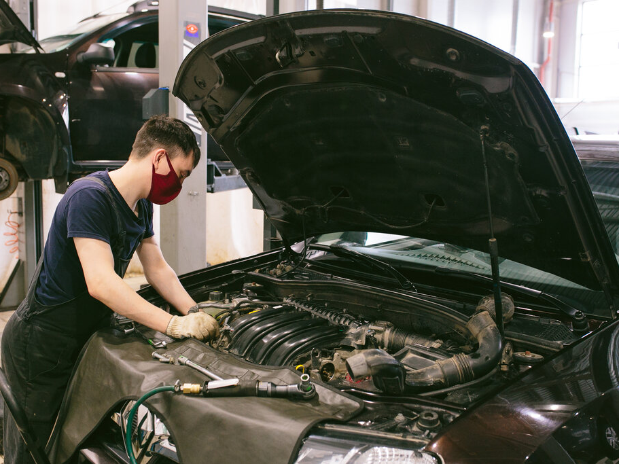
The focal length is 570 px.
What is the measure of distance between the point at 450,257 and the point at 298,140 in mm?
816

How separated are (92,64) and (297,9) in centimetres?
180

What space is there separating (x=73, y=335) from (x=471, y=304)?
1405 mm

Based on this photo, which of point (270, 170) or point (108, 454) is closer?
point (108, 454)

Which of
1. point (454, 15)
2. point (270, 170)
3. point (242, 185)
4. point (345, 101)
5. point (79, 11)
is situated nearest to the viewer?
point (345, 101)

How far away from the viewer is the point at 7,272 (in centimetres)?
595

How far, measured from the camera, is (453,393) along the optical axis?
4.95 ft

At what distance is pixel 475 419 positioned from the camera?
1234 mm

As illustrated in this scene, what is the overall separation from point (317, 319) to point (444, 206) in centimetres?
63

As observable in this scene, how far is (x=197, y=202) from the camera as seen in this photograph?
384 centimetres

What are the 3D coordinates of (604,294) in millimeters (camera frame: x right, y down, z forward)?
(989, 210, 1913)

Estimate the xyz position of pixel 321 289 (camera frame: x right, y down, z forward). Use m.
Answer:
(0.05, 0.23, 2.25)

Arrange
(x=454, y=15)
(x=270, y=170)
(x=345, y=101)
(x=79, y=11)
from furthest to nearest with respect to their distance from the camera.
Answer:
(x=454, y=15) → (x=79, y=11) → (x=270, y=170) → (x=345, y=101)

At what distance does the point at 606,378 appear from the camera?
1.41m

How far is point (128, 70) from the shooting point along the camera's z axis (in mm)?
4896

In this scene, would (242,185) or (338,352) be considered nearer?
(338,352)

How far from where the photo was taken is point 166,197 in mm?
2118

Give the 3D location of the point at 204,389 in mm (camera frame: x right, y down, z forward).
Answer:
(-266, 398, 1435)

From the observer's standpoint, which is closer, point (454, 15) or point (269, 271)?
point (269, 271)

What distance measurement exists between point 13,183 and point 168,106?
62.6 inches

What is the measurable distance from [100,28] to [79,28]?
16.4 inches

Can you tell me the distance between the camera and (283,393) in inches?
55.9

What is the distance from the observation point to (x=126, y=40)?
525 centimetres
